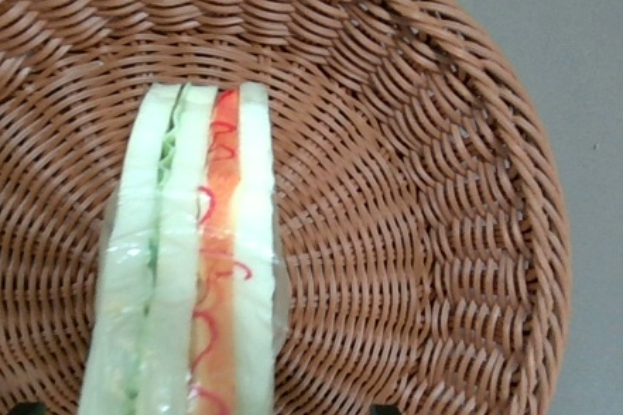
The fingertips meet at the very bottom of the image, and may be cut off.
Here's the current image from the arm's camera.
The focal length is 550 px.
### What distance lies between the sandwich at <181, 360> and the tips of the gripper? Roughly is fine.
3 centimeters

